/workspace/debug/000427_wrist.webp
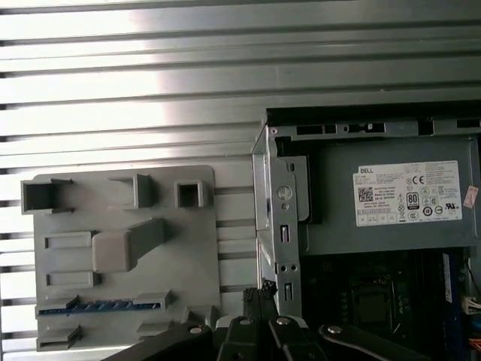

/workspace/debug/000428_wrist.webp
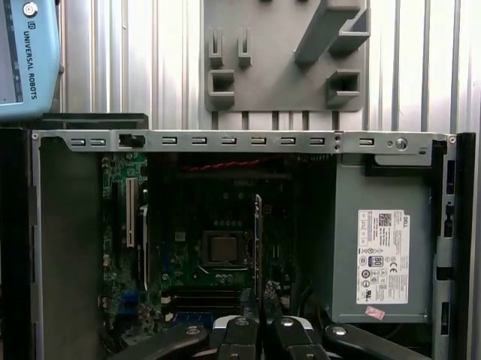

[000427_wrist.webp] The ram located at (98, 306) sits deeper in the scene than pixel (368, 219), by 5.2 in.
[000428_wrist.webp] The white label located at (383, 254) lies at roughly 9.5 in from the camera.
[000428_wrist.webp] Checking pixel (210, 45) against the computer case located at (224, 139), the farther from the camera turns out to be pixel (210, 45).
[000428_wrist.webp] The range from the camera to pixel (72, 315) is 12.5 in.
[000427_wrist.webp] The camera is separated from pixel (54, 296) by 13.8 in.
